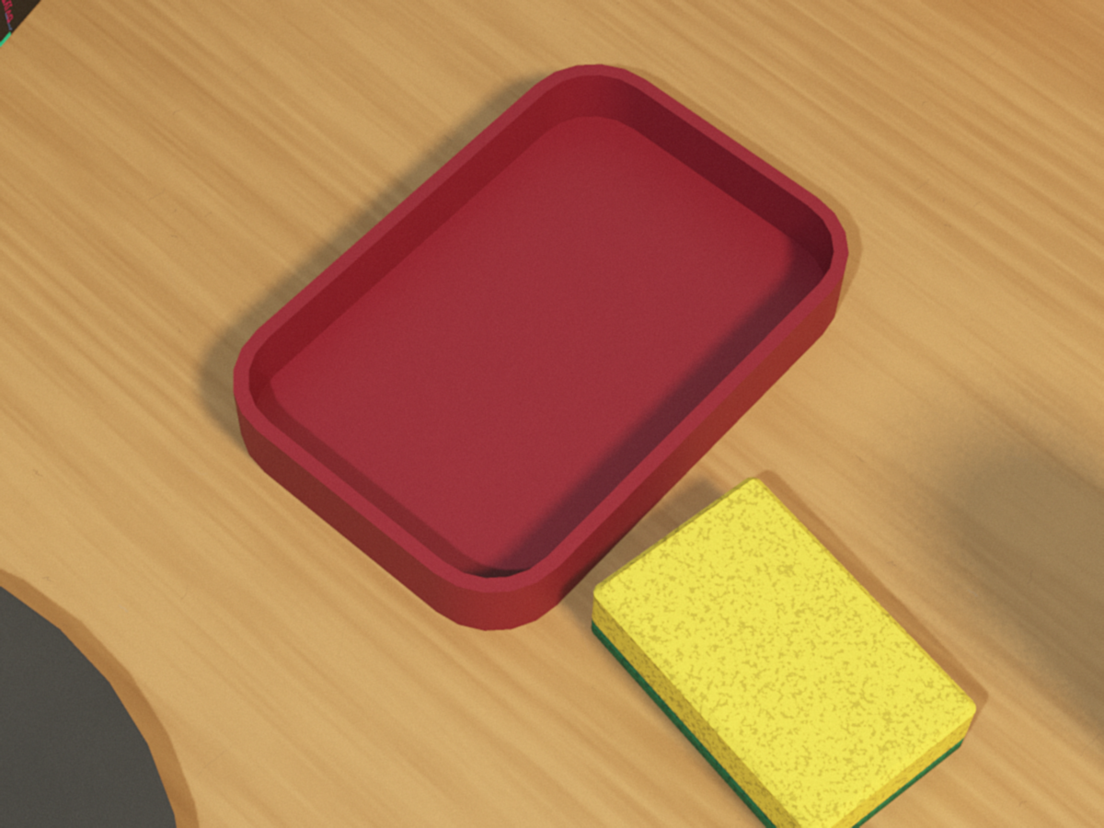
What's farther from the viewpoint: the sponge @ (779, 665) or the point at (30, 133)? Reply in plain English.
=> That would be the point at (30, 133).
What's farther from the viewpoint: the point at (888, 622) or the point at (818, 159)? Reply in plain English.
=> That would be the point at (818, 159).
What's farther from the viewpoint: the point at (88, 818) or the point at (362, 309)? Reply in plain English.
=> That would be the point at (362, 309).
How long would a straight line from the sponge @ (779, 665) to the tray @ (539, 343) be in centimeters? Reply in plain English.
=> 13.2 cm or so.
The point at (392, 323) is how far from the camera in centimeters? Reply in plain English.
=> Its depth is about 71.1 cm.
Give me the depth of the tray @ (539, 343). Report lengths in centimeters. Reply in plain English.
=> Close to 70.8 cm.
